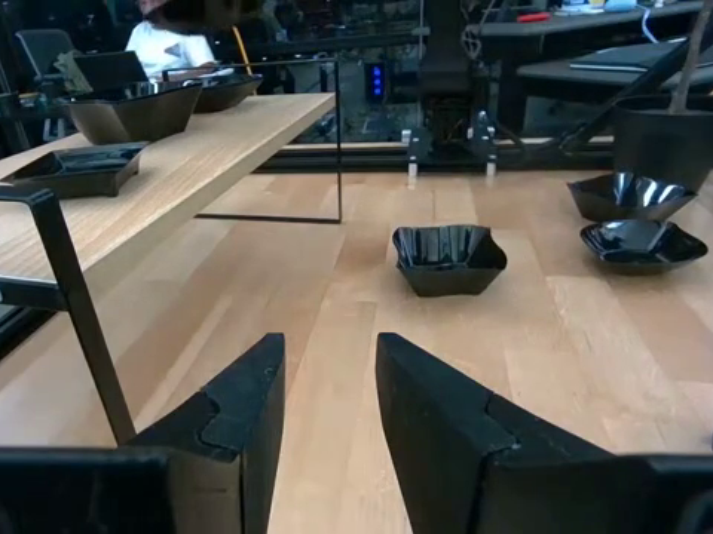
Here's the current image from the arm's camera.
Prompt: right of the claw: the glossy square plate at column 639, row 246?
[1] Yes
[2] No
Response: 1

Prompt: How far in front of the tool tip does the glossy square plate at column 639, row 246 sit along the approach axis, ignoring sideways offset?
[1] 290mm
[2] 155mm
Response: 1

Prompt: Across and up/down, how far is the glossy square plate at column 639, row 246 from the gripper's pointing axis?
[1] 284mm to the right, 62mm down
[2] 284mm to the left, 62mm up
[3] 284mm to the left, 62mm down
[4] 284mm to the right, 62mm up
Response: 1

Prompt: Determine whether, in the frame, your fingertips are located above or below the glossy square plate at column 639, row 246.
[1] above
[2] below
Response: 2

